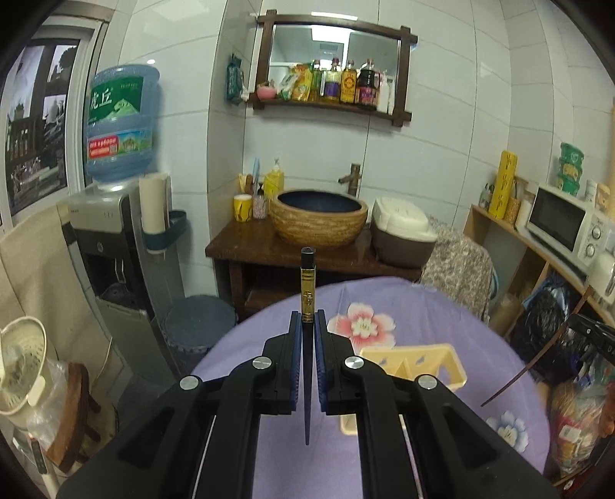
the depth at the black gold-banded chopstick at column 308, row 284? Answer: 4.5 inches or so.
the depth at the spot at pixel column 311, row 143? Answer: 40.5 inches or so.
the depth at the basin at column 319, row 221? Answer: 29.8 inches or so.
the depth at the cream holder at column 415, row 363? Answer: 11.4 inches or so.
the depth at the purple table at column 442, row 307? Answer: 22.7 inches or so.
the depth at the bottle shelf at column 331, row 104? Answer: 33.6 inches or so.
